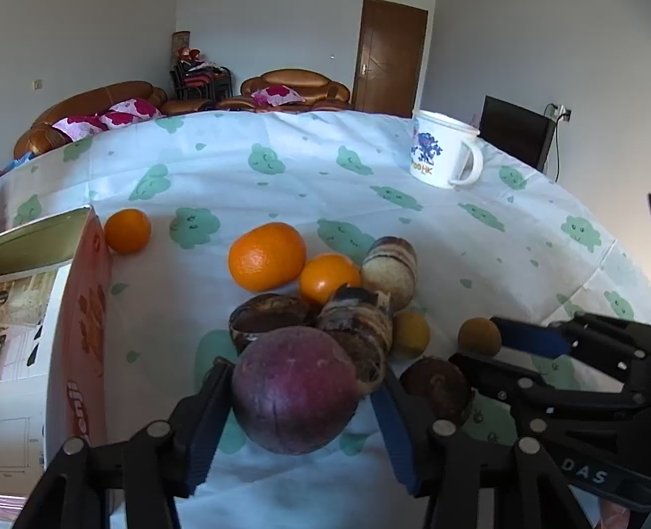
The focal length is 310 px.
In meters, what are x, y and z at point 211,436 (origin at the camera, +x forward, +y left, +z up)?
(0.076, 0.034, -0.051)

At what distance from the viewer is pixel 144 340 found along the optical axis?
0.476 ft

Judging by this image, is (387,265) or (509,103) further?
(509,103)

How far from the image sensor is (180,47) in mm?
3126

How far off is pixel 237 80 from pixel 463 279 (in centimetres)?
447.4

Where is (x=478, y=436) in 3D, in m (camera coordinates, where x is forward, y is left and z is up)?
(0.123, -0.081, -0.085)

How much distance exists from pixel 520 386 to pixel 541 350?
0.060 meters

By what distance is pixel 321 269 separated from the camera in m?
0.169

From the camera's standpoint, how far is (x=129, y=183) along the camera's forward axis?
295 millimetres

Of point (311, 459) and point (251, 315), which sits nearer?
point (311, 459)

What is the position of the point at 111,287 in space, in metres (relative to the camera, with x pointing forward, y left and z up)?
(0.174, 0.148, -0.013)

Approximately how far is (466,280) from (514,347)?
0.080 metres

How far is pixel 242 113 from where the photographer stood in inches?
14.97

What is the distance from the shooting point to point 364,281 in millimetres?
184

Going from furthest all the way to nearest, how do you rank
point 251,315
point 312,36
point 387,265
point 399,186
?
1. point 312,36
2. point 399,186
3. point 387,265
4. point 251,315

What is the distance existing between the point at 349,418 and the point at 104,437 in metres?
0.113

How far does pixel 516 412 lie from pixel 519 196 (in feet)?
1.300

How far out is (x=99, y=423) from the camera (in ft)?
0.317

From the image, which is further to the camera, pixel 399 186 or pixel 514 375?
pixel 399 186

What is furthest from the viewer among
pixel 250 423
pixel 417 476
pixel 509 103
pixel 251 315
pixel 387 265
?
pixel 509 103

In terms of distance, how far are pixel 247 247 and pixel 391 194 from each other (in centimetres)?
22.3

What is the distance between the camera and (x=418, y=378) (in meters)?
0.124

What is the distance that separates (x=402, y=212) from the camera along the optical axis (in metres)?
0.306
